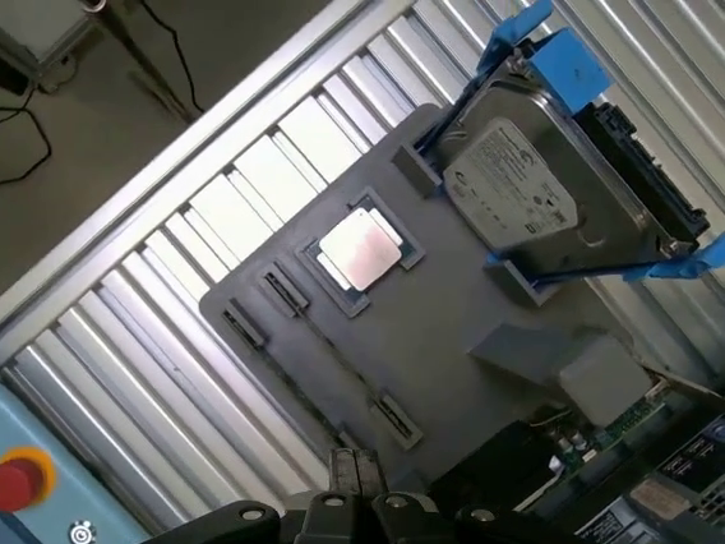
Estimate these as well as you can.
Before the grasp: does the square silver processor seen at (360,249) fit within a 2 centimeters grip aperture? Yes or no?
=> No.
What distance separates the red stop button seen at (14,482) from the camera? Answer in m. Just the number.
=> 0.28
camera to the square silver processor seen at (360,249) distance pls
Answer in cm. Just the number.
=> 32
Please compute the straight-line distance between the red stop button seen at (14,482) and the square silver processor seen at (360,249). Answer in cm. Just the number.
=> 24
